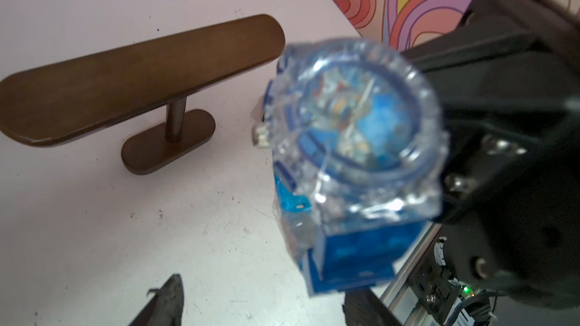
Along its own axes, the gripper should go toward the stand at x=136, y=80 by 9.4 cm left and 4.7 cm up.
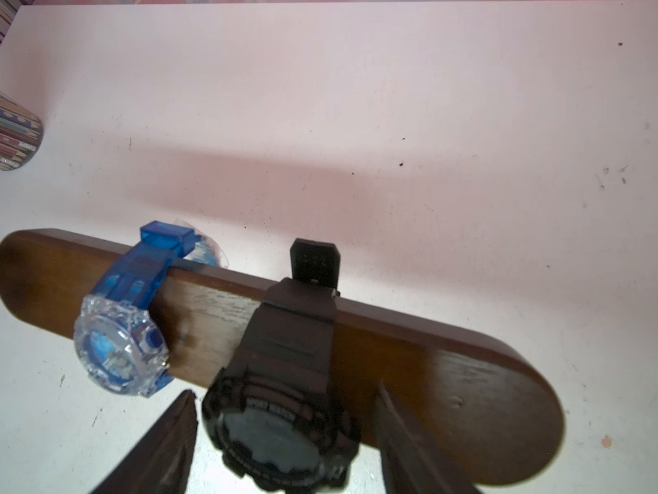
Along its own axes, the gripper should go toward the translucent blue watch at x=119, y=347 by 6.3 cm left and 1.1 cm up.
